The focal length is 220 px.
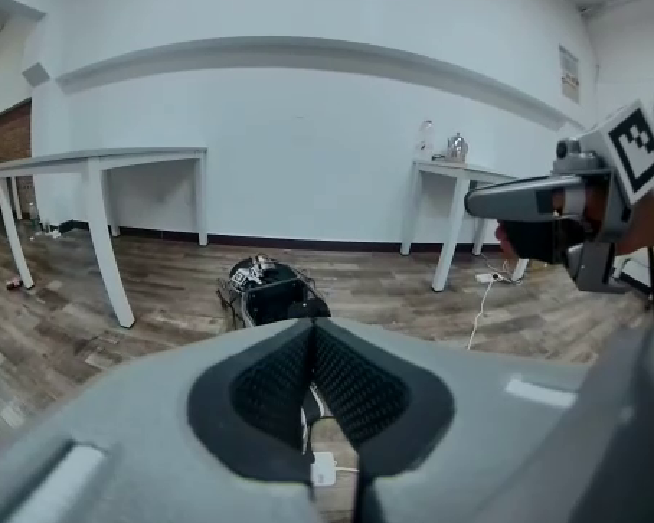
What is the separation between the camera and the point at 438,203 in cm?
164.4

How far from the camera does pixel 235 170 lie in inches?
55.00

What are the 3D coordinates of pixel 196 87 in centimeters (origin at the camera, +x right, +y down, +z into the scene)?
(-93.1, -120.0, 106.8)

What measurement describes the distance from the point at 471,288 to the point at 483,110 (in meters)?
1.43

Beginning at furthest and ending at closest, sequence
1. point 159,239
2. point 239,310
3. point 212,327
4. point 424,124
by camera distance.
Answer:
1. point 159,239
2. point 424,124
3. point 239,310
4. point 212,327

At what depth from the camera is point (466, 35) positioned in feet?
2.96

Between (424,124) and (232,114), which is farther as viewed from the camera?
(424,124)

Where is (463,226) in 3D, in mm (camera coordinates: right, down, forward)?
(1216, -266, 1767)

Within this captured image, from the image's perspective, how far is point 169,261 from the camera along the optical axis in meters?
1.31

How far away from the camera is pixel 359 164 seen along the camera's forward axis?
1.45m

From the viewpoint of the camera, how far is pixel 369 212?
5.364 feet

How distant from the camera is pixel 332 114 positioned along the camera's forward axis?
1.27 m

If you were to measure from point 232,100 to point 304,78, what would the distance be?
531mm

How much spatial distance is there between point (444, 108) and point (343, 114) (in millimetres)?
807

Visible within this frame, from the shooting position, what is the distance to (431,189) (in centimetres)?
157.8

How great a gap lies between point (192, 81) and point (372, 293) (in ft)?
6.24

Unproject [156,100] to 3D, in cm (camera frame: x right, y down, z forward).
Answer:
(-129.2, -115.3, 106.1)

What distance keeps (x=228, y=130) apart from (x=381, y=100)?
3.671 feet

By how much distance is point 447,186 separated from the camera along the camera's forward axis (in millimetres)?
1574

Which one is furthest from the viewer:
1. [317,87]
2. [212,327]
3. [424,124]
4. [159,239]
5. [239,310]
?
[159,239]

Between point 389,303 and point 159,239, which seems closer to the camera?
point 389,303

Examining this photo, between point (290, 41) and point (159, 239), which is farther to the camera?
point (159, 239)

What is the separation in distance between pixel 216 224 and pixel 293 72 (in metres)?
1.27
